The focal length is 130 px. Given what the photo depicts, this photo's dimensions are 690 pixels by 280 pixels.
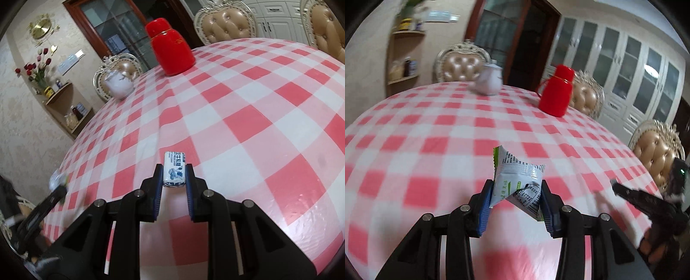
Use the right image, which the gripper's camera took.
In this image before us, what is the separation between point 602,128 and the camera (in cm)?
65.3

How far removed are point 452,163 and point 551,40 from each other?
244.1 centimetres

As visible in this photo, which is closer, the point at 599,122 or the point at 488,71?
the point at 488,71

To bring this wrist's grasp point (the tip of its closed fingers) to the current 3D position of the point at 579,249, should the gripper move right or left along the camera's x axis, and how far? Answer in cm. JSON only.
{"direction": "right", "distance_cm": 3.1}

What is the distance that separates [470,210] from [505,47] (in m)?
1.90

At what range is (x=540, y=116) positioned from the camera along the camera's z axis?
50.1cm

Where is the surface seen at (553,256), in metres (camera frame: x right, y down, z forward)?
(0.048, 0.136, 0.123)

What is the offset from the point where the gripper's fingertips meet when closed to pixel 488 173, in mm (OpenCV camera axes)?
(-44, 6, 83)

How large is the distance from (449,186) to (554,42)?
2.43 m

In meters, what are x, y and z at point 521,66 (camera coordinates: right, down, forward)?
(0.125, -1.527, 2.137)

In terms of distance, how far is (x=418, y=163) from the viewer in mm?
185

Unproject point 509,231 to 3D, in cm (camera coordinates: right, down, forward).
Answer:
(-0.8, 10.4, 14.4)

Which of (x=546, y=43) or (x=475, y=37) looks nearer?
(x=475, y=37)

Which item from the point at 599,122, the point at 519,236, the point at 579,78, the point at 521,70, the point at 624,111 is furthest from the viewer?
the point at 521,70

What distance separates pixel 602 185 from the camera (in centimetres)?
25.5

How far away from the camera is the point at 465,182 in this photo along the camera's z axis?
18.7 centimetres

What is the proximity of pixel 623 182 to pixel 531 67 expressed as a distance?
2401 millimetres

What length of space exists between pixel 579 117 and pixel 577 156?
0.42 meters

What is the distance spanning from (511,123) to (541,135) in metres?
0.09

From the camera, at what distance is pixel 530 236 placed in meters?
0.14

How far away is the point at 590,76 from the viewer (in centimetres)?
96.6

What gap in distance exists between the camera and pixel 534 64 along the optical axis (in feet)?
6.68

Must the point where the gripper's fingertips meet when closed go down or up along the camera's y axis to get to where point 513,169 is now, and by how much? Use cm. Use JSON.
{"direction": "up", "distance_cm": 1.8}

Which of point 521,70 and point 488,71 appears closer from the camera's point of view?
point 488,71

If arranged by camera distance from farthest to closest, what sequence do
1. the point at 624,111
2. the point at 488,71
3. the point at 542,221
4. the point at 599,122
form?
the point at 599,122 → the point at 624,111 → the point at 488,71 → the point at 542,221

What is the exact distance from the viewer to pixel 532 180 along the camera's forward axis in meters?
0.10

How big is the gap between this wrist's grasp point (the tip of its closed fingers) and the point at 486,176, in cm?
9.0
